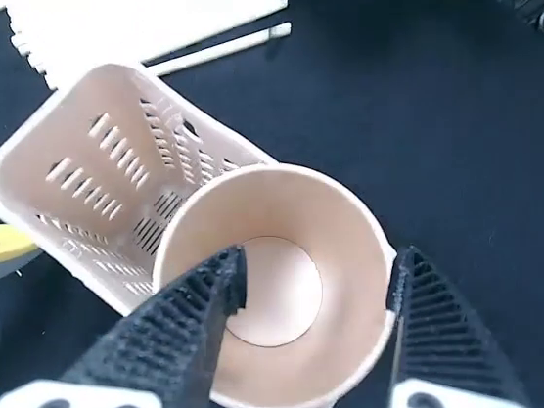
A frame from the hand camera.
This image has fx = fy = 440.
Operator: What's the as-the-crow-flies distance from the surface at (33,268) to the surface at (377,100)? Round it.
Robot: 28 cm or so.
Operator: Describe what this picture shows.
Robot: A gripper's two dark ridged fingers are at a round, pale pinkish cup-like container, with a slotted plastic basket beside it and some white items behind on a dark surface.
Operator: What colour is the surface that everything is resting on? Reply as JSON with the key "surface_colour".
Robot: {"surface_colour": "black"}
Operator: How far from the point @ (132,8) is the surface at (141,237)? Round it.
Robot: Roughly 18 cm.
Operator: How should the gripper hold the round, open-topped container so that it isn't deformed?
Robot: Grip the wall gently, without squeezing hard.
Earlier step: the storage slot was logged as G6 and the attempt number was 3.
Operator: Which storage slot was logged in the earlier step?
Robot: The storage slot logged was G6.
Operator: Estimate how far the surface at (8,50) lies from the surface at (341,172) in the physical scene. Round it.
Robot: I'd say 27 cm.
